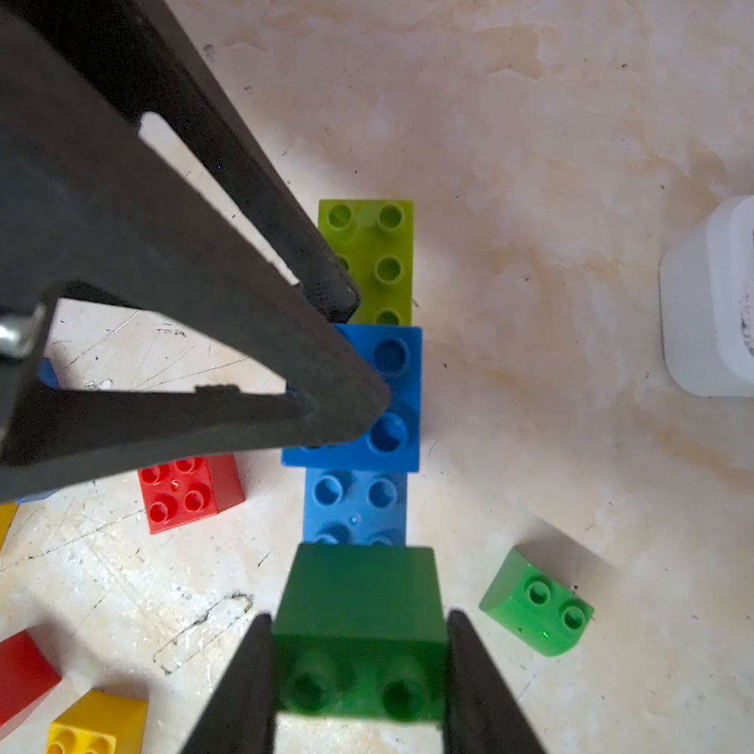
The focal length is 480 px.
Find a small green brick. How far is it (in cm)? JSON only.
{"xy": [538, 610], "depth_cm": 19.8}
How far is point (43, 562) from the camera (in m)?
0.249
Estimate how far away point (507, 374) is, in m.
0.240
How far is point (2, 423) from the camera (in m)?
0.068
